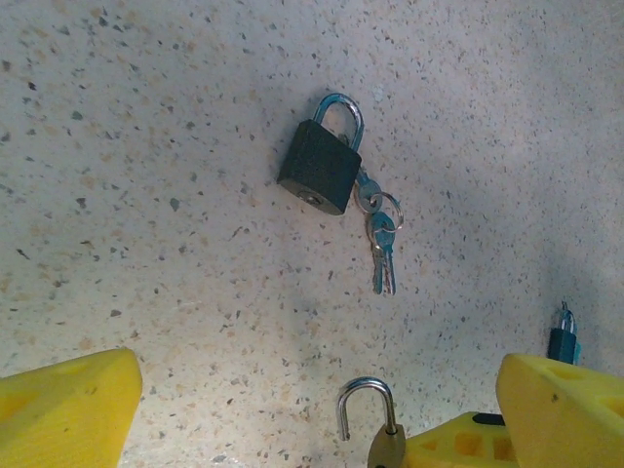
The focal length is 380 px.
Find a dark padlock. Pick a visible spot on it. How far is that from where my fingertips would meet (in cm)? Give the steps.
Where the fingertips would meet: at (317, 372), depth ≈ 9.3 cm
Dark padlock: at (319, 170), depth ≈ 15.3 cm
Forward = object depth - fingertip depth = 15.3 - 9.3 = 6.0 cm
Right of the fingertips ≈ 0.2 cm
Down from the fingertips ≈ -6.0 cm
Straight-line distance = √(forward² + right² + down²) = √(6.0² + 0.2² + (-6.0)²) = 8.5 cm
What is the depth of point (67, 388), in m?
0.07
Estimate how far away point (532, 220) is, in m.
0.28
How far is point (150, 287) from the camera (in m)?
0.12
